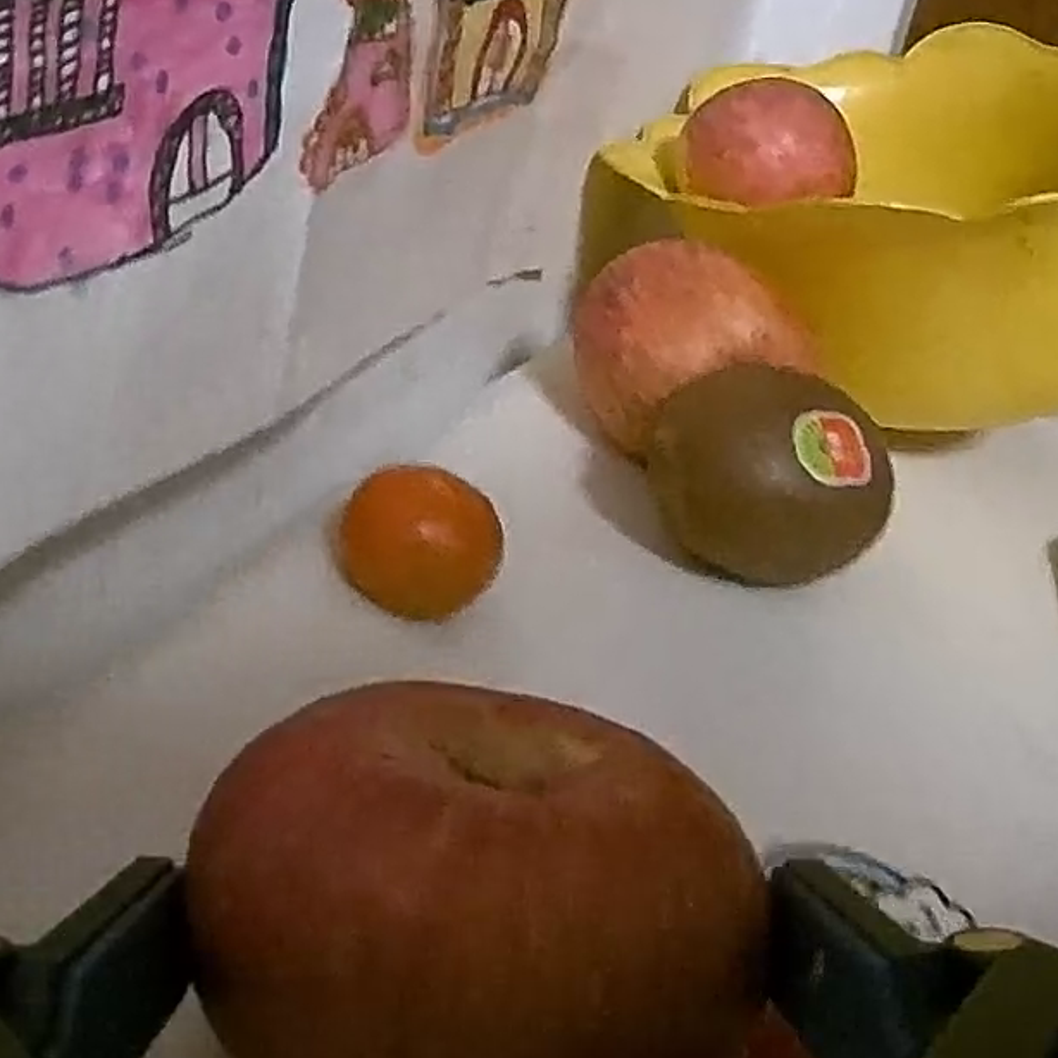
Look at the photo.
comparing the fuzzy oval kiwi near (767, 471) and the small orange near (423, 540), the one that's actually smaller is the small orange.
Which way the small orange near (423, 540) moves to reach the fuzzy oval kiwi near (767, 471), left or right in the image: right.
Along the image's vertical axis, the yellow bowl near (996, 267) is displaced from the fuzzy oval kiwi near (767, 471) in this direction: up.
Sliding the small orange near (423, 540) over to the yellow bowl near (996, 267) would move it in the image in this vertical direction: up.
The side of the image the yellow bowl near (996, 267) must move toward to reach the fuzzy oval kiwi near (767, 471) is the left.
